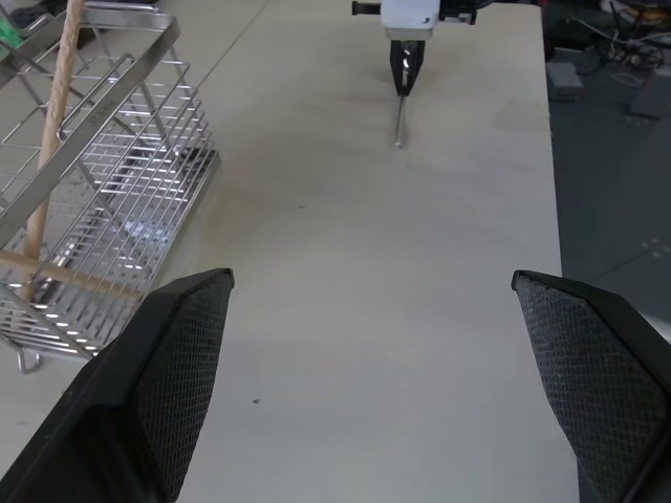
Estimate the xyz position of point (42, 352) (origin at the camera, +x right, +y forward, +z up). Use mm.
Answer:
(-186, 261, -63)

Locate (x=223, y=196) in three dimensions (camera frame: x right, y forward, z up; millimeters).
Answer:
(-97, 364, 50)

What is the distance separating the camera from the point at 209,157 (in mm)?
360

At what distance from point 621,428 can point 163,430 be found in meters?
0.07

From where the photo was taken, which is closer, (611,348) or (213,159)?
(611,348)

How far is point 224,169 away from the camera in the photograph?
38.6cm

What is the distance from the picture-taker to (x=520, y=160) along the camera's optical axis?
38.1cm

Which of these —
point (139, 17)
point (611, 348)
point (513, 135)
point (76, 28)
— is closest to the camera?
point (611, 348)

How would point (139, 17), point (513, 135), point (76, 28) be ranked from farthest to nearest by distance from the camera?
point (513, 135) > point (139, 17) > point (76, 28)

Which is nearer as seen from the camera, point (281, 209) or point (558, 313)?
point (558, 313)

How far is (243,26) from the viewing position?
560 millimetres

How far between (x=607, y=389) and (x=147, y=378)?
73 mm

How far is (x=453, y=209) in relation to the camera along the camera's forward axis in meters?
0.35

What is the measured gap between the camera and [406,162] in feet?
1.25

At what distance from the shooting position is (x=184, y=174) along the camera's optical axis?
13.62 inches

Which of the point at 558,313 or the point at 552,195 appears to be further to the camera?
the point at 552,195

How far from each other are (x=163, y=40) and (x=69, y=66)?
0.316ft

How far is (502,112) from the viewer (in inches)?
16.72

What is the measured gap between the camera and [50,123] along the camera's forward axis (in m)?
0.20

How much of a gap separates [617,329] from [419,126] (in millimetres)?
373

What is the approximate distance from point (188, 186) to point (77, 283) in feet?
0.42

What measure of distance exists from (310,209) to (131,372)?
298mm

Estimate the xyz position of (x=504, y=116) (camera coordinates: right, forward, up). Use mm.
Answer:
(173, 421, 140)
